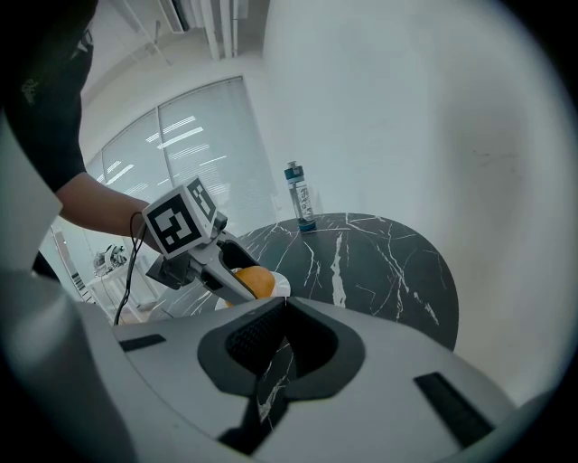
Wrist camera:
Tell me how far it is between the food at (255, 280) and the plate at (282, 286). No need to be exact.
~72 mm
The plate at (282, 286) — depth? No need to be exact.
~256 mm
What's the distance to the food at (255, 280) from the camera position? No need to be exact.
~204 mm
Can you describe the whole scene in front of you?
I see a dark table with white marble-like veins, standing by a plain white wall, with a bottle or canister near its far edge. On the left, a person's arm reaches in beside another gripper that carries a cube with black-and-white markers, and that gripper is at an orange, rounded object on something white. My own gripper is at the bottom of the view, and there are large glass panels in the background.
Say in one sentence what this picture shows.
It shows a gripper with a marker cube at an orange, rounded object on a dark marble-patterned table, with a person's arm beside it and a bottle or canister further back.
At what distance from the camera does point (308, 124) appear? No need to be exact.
~795 mm
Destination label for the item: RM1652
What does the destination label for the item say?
RM1652
